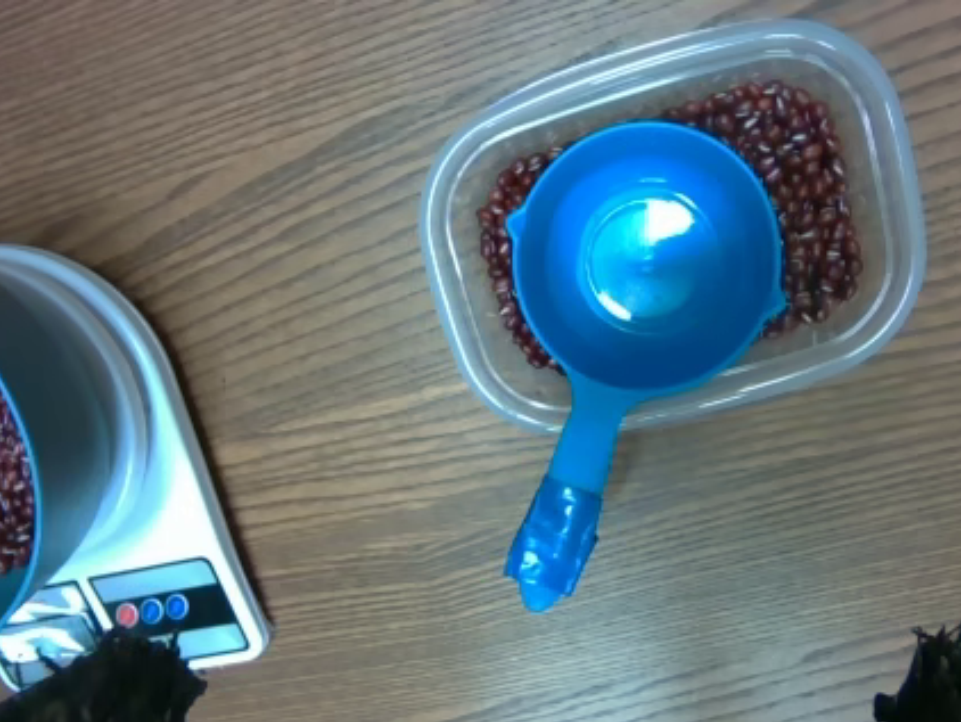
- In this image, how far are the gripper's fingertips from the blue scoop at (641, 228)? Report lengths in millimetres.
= 195
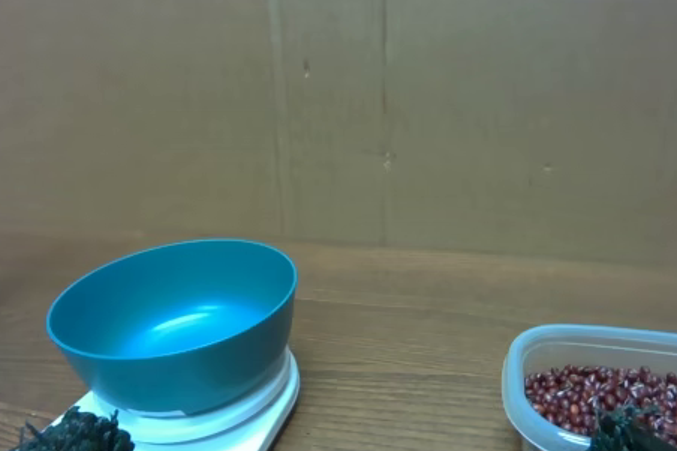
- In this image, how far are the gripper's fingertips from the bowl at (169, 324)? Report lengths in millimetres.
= 349
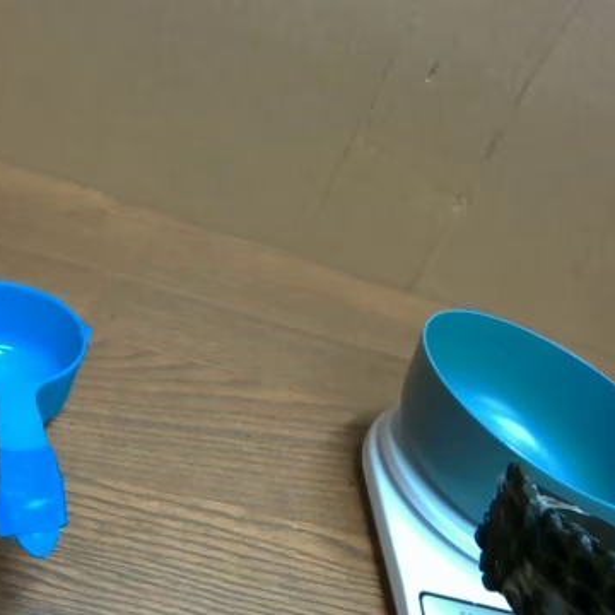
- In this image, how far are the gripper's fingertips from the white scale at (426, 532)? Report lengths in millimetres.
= 260
